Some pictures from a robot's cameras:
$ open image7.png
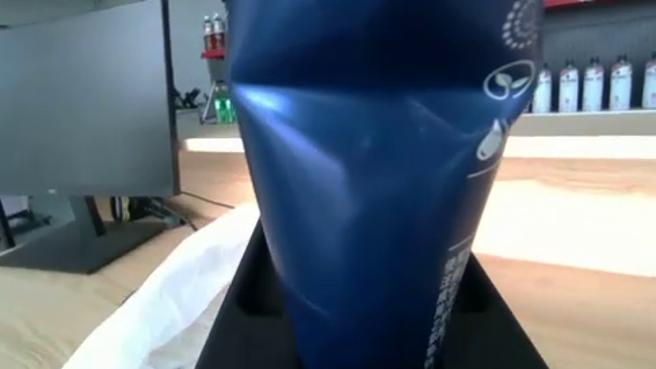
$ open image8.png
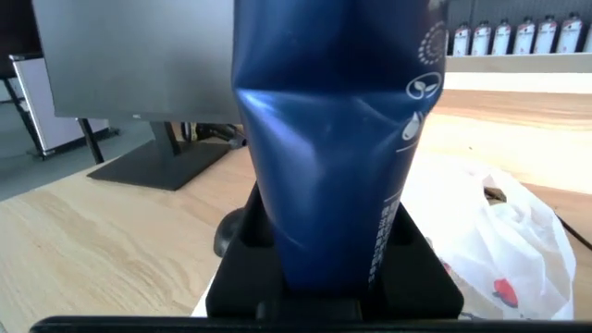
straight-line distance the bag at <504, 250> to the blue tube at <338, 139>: 31.4 centimetres.
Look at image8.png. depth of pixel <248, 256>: 7.8 centimetres.
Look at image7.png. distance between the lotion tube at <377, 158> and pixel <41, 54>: 77.8 centimetres.
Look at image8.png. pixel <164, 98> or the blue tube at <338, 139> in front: The blue tube at <338, 139>.
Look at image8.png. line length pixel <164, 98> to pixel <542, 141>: 58.1 centimetres.
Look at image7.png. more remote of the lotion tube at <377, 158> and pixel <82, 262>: Pixel <82, 262>.
